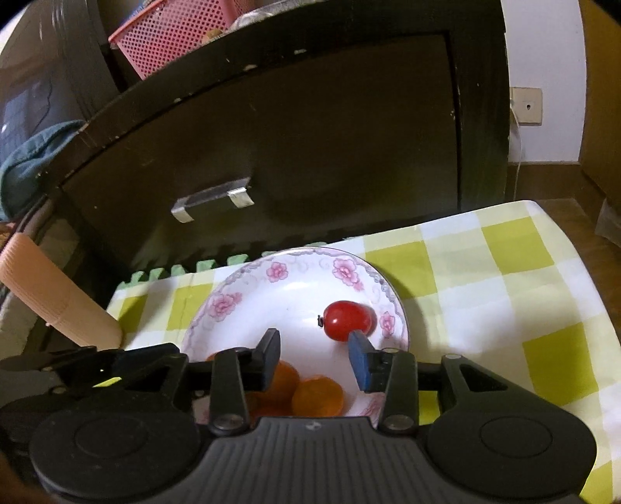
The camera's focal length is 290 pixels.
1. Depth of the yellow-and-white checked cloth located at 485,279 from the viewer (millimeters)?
202 millimeters or so.
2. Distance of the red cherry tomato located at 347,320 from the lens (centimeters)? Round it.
The depth is 20 centimeters.
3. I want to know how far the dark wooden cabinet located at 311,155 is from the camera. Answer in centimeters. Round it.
I'd say 22 centimeters.
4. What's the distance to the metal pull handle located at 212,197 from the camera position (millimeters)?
It's roughly 246 millimeters from the lens.
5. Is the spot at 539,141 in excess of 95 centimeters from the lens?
No
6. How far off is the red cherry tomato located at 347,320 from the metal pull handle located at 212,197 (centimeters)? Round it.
They're about 16 centimeters apart.
